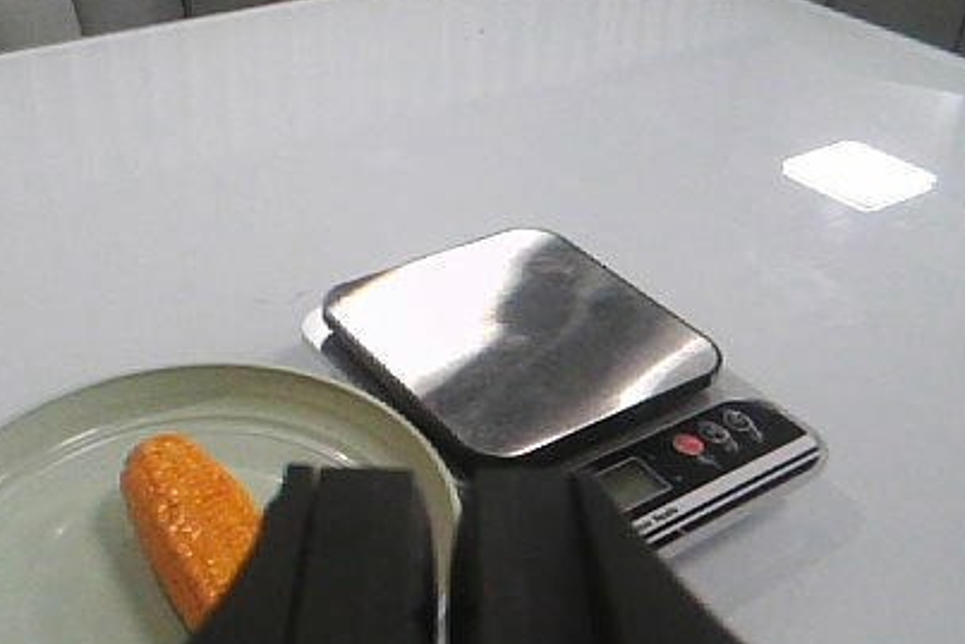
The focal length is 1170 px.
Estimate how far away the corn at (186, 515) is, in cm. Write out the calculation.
Real size ≈ 3.7 cm
Opposite edges: (148, 553), (228, 474)
Size in the image = √((228 − 148)² + (553 − 474)²) = 112 px
Distance = focal length × real size / size in the image = 1170 × 3.7 / 112 = 38.7 cm
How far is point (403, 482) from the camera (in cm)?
10.6
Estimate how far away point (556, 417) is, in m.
0.464
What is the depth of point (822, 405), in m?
0.539
